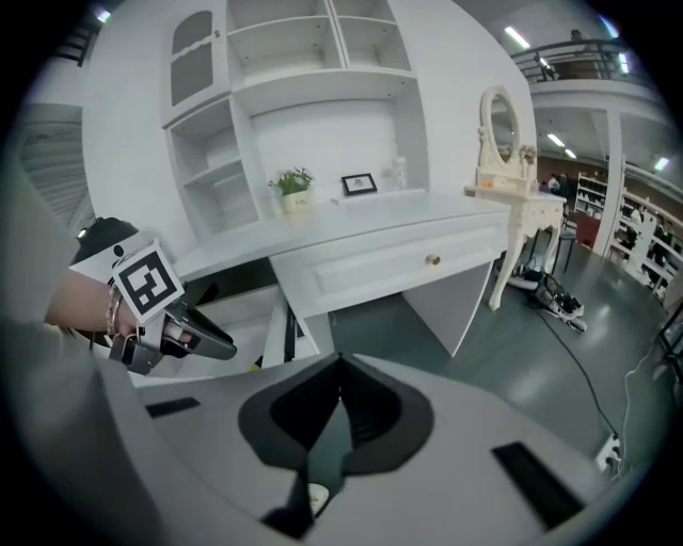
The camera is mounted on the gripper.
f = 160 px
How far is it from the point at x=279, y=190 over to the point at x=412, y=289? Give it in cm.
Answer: Roughly 93.2 cm
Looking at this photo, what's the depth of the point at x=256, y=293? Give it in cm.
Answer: Roughly 37.5 cm
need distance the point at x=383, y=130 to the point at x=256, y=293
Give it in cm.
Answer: Roughly 92.9 cm
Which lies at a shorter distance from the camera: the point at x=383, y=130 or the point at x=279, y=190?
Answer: The point at x=279, y=190
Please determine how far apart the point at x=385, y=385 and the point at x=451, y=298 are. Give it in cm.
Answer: Roughly 75.2 cm
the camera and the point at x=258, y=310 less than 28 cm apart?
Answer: No
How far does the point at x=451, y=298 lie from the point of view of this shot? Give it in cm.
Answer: Roughly 64.5 cm
